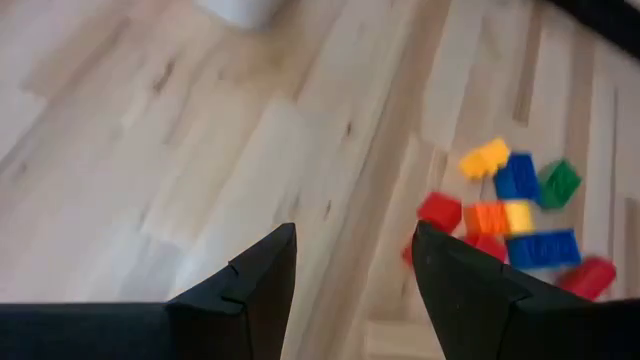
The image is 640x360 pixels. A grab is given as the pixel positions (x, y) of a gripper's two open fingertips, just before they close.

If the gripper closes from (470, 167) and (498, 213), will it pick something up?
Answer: No

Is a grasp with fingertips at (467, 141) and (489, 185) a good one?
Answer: Yes

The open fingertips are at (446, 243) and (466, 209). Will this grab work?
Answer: No

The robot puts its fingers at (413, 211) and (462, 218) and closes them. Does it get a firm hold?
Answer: No

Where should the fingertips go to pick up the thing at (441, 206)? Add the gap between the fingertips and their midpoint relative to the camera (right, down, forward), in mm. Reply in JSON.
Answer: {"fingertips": [[415, 240], [459, 192]], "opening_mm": 69, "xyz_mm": [104, 29, 288]}

